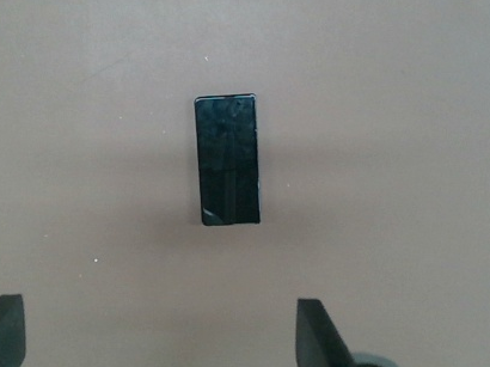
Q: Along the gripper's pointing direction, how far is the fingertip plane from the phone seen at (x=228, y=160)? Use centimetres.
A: 39.2
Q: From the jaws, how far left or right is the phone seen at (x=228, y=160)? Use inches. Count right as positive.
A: 2.1
